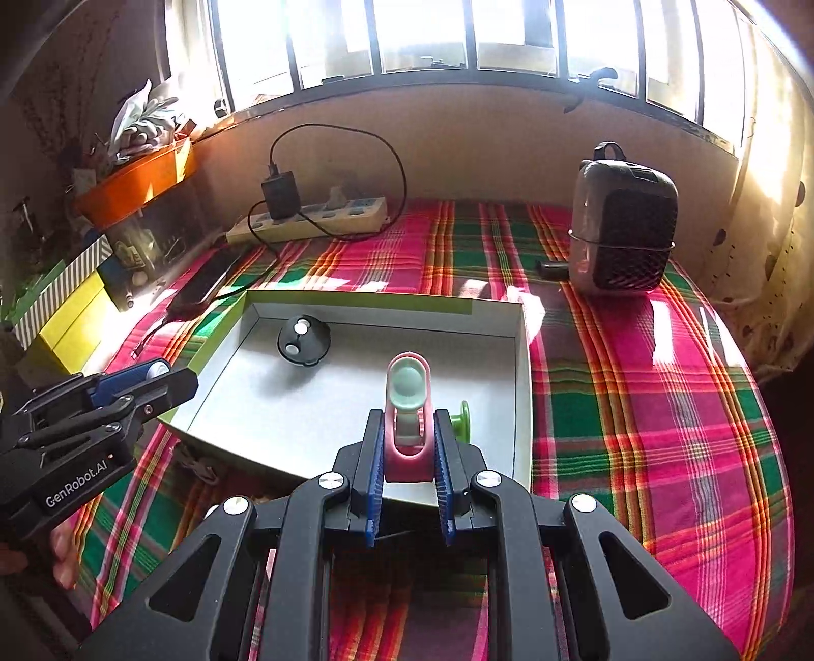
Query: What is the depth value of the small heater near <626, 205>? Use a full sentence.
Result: The small heater near <626, 205> sits 194 mm from the camera.
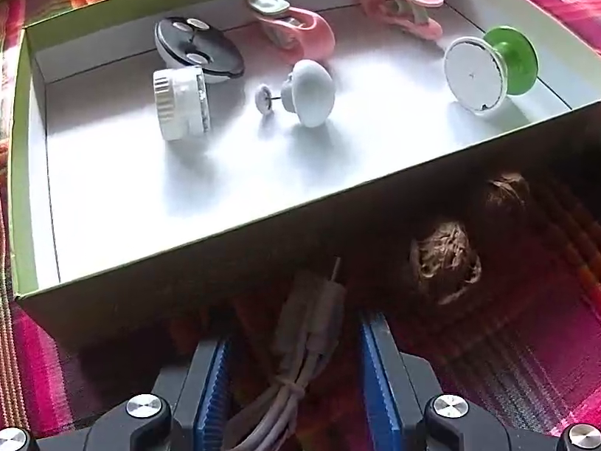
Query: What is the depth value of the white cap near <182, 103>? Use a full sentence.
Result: The white cap near <182, 103> sits 156 mm from the camera.
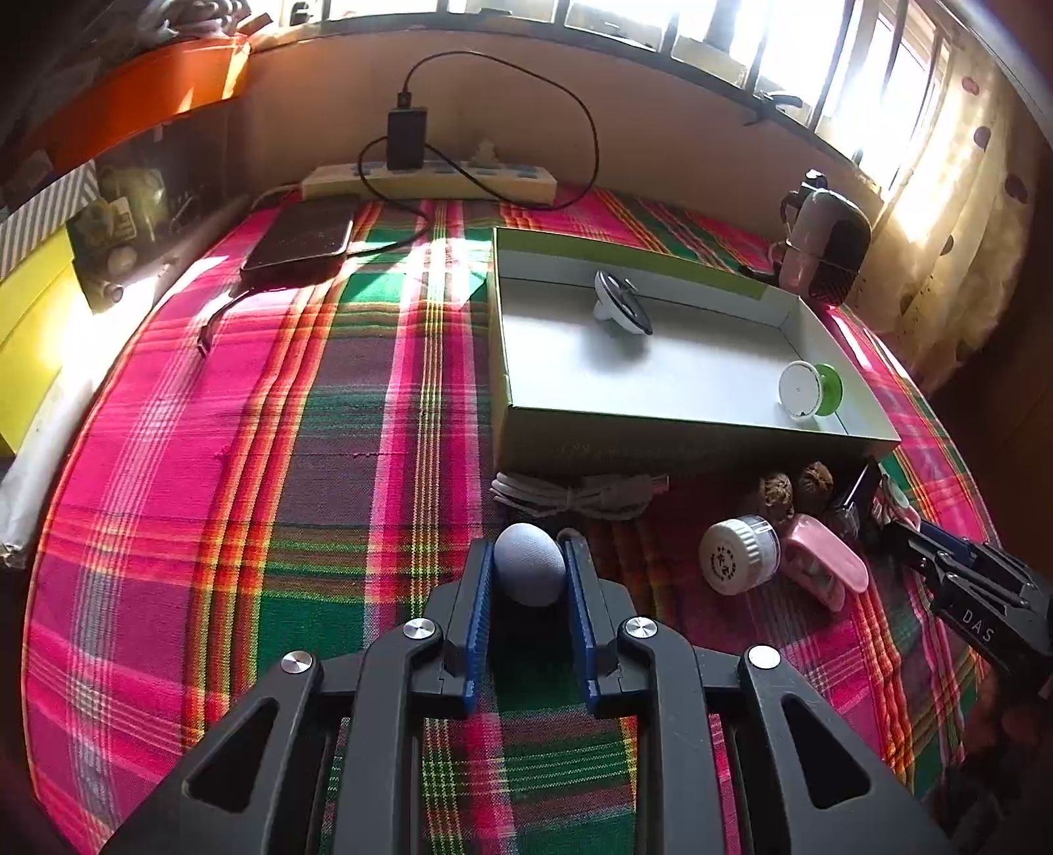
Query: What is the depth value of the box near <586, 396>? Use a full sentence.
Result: The box near <586, 396> sits 184 mm from the camera.
